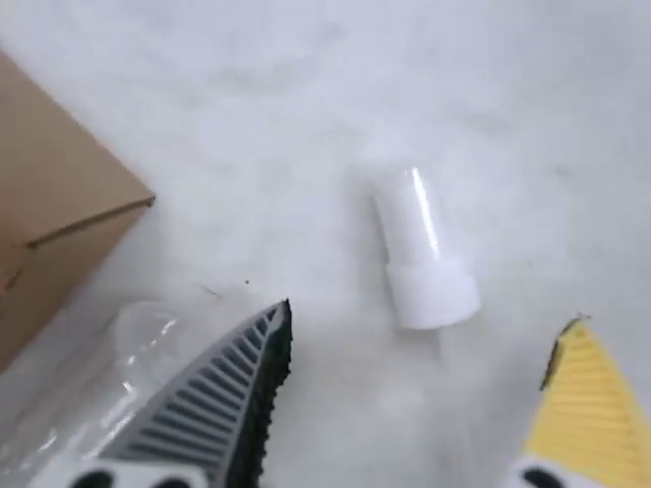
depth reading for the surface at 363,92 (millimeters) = 128
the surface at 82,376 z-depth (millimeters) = 149
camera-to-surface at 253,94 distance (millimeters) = 128
